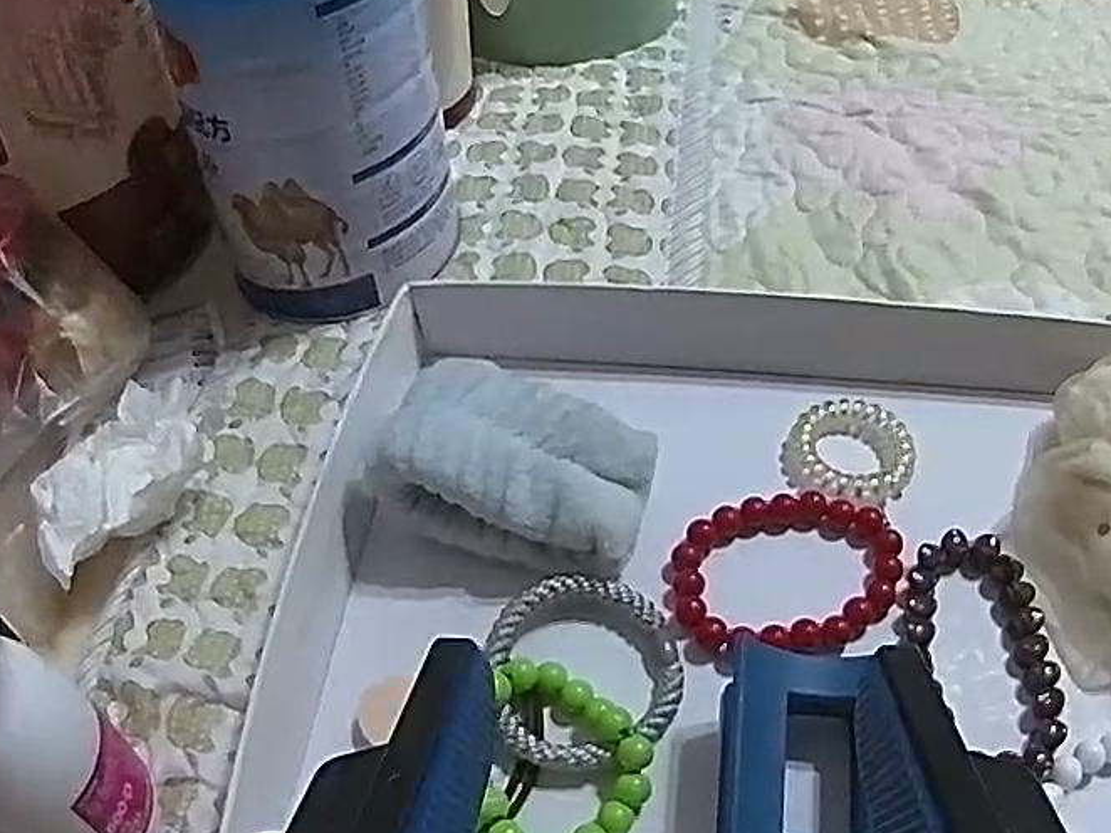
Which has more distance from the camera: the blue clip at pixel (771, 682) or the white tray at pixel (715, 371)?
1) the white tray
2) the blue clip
1
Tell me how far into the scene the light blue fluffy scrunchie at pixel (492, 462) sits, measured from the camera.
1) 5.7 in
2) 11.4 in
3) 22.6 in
2
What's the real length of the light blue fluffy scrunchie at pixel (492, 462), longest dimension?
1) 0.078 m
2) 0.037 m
1
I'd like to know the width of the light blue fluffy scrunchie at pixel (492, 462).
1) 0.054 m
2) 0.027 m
1
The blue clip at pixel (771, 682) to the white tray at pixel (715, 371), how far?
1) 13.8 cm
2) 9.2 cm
1
